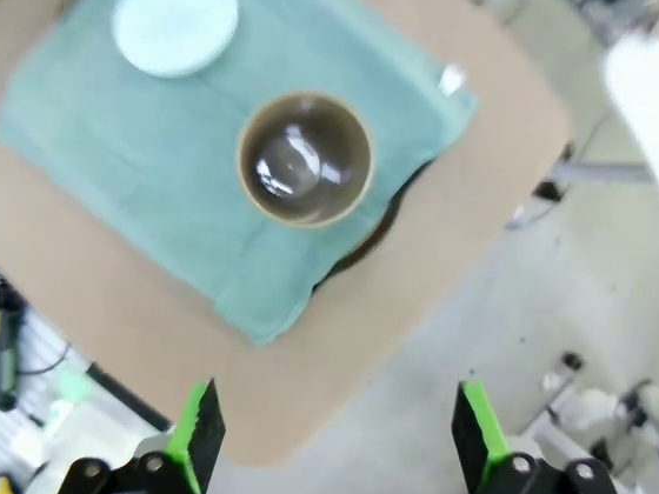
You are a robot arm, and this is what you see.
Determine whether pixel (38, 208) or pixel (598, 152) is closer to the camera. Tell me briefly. Pixel (38, 208) is in front.
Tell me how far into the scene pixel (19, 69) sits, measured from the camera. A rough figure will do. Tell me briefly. It's about 332 mm away.
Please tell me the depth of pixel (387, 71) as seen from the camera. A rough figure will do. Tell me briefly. It's roughly 399 mm from the lens.
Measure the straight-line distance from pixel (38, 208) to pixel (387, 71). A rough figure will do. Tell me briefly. Looks like 394 mm.
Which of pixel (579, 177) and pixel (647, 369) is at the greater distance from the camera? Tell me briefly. Looks like pixel (647, 369).
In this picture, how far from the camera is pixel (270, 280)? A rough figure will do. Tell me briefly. Approximately 415 mm.
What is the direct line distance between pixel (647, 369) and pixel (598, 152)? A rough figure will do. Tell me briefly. 1094 mm
